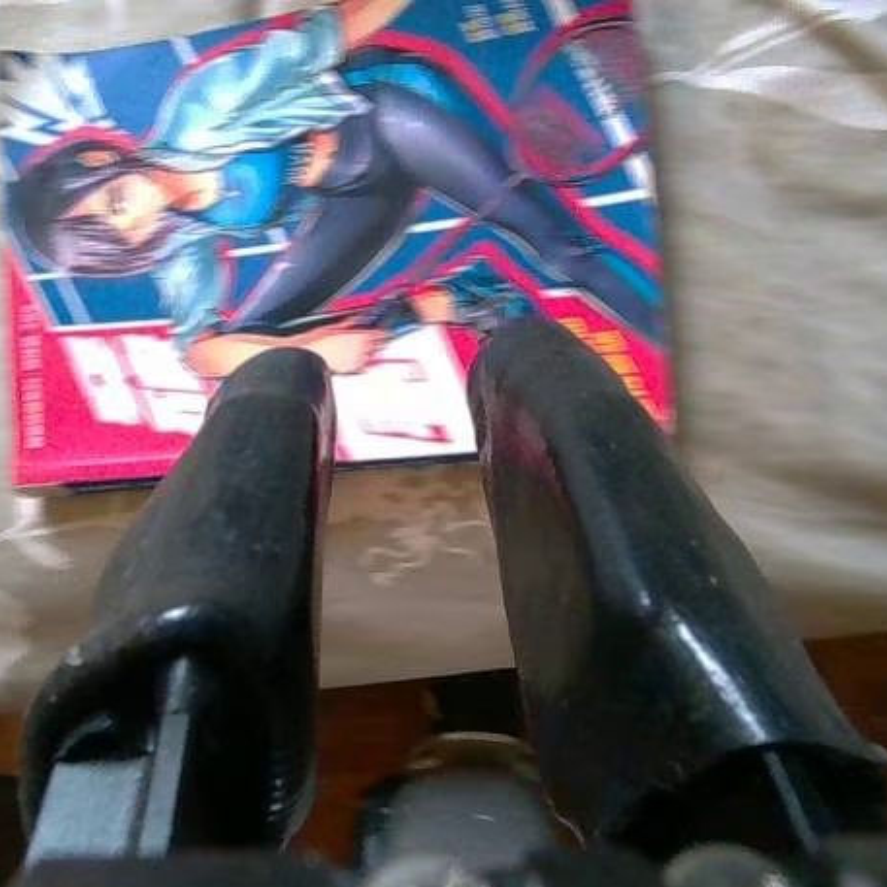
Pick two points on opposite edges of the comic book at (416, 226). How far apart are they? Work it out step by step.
Physical size ≈ 18.8 cm
Edges: (5, 258), (655, 209)
Size in the image = sqrt((655 - 5)^2 + (258 - 209)^2) = 652 px
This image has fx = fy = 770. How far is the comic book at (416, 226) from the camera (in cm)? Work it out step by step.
Depth = focal length * physical size / size in the image = 770 * 18.8 / 652 = 22.2 cm
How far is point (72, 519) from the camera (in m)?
0.228
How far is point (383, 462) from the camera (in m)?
0.210
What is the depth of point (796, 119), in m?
0.201
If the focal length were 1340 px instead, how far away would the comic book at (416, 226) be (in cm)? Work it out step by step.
Depth = focal length * physical size / size in the image = 1340 * 18.8 / 652 = 38.6 cm
